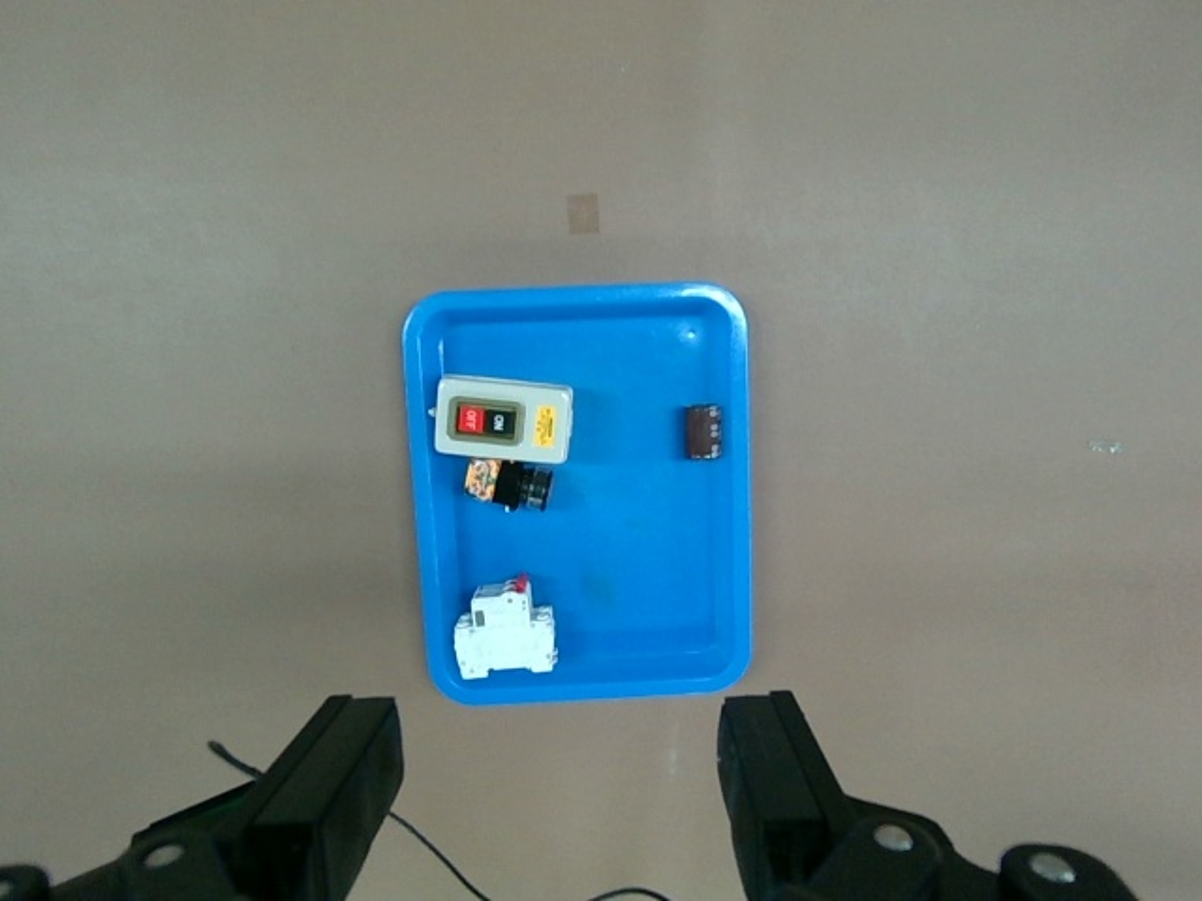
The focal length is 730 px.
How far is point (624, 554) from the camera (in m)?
0.61
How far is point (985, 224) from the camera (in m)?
0.58
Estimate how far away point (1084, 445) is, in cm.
61.0
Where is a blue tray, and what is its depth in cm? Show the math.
Position in the image: (635, 552)
Edge pixels: (573, 287), (586, 698)
Apparent size = sqrt((586 - 573)^2 + (698 - 287)^2) = 411 px
Actual size ≈ 32.9 cm
Distance = focal length * actual size / apparent size = 730 * 32.9 / 411 = 58.4 cm
